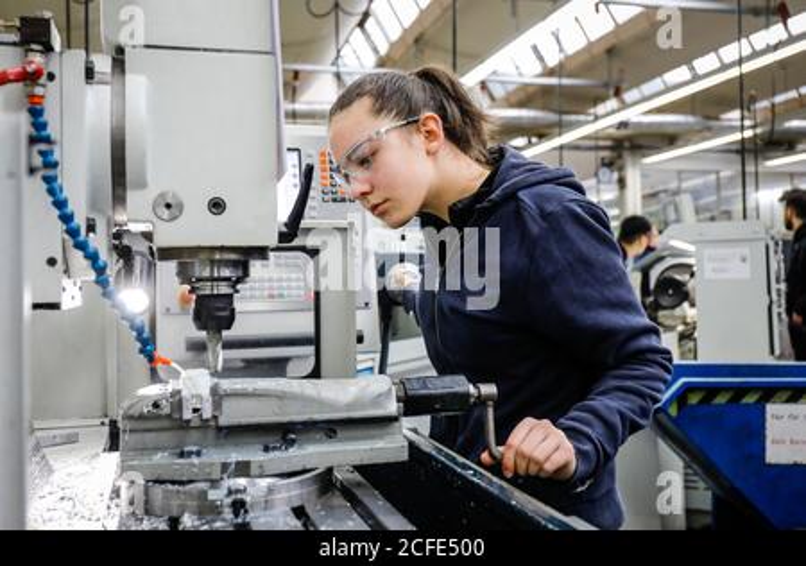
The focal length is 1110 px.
For this image, determine the depth of the safety glasses.
(1) 1.63 metres
(2) 0.49 metres
(3) 2.98 metres
(4) 0.89 metres
Answer: (1)
Give an estimate of the distance between point (153, 437) and the young woman at pixel (541, 287).
(1) 0.55 metres
(2) 0.09 metres
(3) 0.16 metres
(4) 0.30 metres
Answer: (1)
Between the safety glasses at pixel (364, 156) and the machine handle at pixel (450, 402), what's the distance?
(1) 0.78 metres
(2) 0.41 metres
(3) 0.22 metres
(4) 1.45 metres
Answer: (2)
Report the point-to-point distance between point (235, 144) and point (102, 163).
(1) 0.04 metres
(2) 0.02 metres
(3) 0.08 metres
(4) 0.17 metres
Answer: (4)
For my depth test, please say which of point (253, 316) and the young woman is the farther object.
(1) the young woman
(2) point (253, 316)
Answer: (2)
Could you estimate how far the machine handle at pixel (450, 402) is from the camera?
(1) 0.52 metres
(2) 2.33 metres
(3) 1.42 metres
(4) 0.86 metres
Answer: (3)
